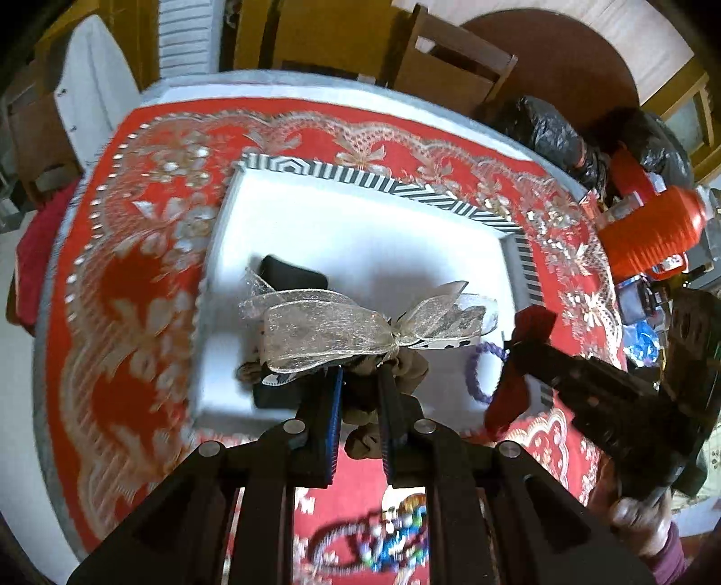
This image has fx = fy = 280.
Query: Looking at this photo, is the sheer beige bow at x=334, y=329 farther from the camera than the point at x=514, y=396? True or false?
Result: false
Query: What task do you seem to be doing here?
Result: Moving hair accessories into or out of a box
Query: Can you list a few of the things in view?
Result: Sheer bow, white box, red tablecloth, beaded bracelets, wooden chair
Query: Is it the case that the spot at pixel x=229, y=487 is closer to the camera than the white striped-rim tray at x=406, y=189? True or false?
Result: true
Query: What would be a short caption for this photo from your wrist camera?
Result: Gripper holding a bow above a table
